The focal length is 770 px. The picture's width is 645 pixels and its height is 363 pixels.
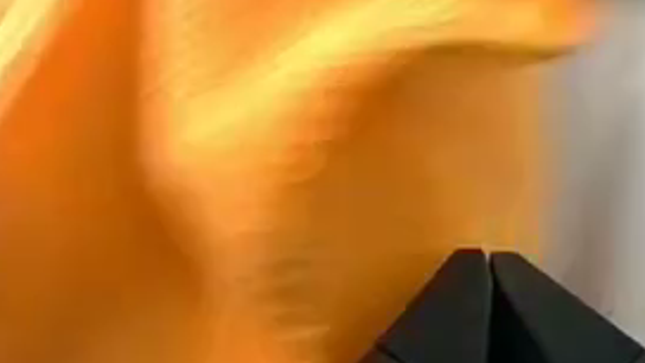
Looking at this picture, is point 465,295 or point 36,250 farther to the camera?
point 36,250

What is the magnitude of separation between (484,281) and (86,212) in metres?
0.062

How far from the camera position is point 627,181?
0.197 m

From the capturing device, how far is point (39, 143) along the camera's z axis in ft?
0.398

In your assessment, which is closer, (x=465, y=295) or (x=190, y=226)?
(x=465, y=295)

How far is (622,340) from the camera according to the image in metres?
0.073

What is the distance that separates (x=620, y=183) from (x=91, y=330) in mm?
138

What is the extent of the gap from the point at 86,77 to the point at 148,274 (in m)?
0.033

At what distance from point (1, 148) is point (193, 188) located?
0.028m

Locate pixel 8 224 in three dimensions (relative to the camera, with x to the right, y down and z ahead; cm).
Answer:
(-4.4, 0.6, 11.5)

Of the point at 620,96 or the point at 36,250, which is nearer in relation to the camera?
the point at 36,250

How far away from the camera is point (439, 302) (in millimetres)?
84

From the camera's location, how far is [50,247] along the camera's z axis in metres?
0.117

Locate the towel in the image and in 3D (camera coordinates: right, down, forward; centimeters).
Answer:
[141, 150], at (-2.8, -0.5, 12.7)

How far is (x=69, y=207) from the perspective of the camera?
120mm

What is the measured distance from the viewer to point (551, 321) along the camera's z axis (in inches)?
3.06

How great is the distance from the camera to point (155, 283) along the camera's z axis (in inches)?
4.77

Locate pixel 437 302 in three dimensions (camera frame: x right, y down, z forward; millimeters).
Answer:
(13, 13, 84)
